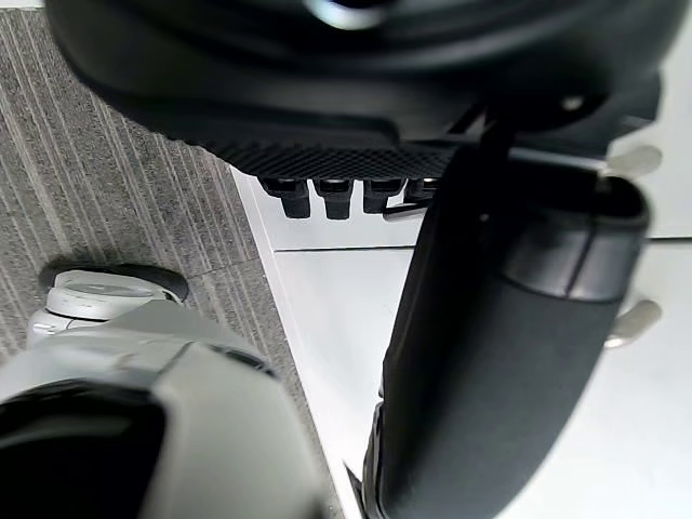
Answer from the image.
Input: the depth at point (661,124)? Report lengths in inches.
Output: 4.0 inches.
Input: Please determine how far apart point (110,109) and point (252,295) are. Report lengths in inches.
Output: 15.0 inches.
Input: So how far away from us is point (62,193) in this picture? Report lengths in inches.
Output: 19.4 inches.
